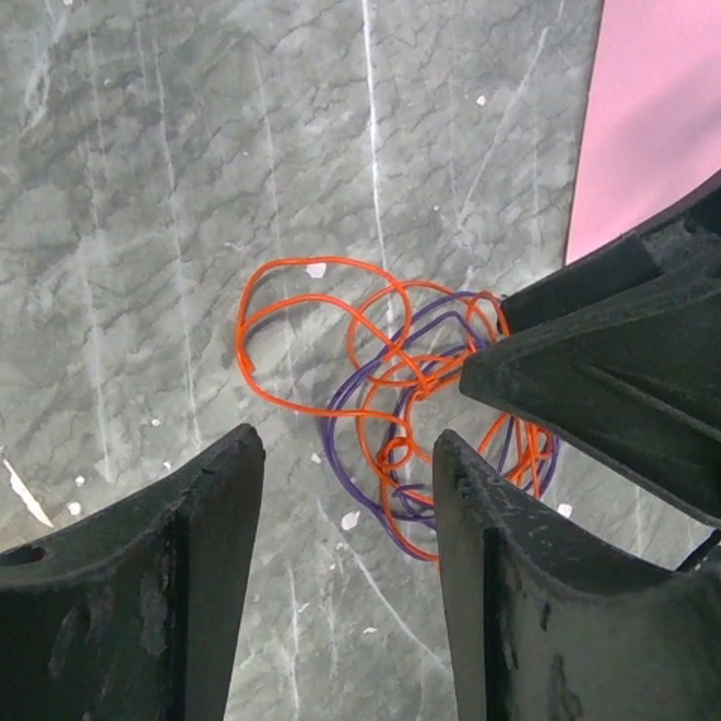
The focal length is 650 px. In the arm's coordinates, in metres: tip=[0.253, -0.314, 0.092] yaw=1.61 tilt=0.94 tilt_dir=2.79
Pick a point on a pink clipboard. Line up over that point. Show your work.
Pink clipboard: at (699, 60)
Where the gripper would land: (243, 405)
Offset right in the picture ≈ 0.217 m
Offset up in the picture ≈ 0.158 m
Picture right, in the arm's axes = (cos(yaw), sin(yaw)) = (cos(1.61), sin(1.61)) = (-0.039, 0.999)
Picture up, in the arm's axes = (-sin(yaw), cos(yaw)) = (-0.999, -0.039)
Move = offset right × picture right + offset up × picture up = 0.217 × (-0.039, 0.999) + 0.158 × (-0.999, -0.039) = (-0.166, 0.211) m
Target = tip + move = (0.253, -0.314) + (-0.166, 0.211) = (0.087, -0.103) m
Distance to move = √((-0.166)² + 0.211²) = 0.268 m
Already lined up (within 0.02 m)? 0.268 ≥ 0.02, so no
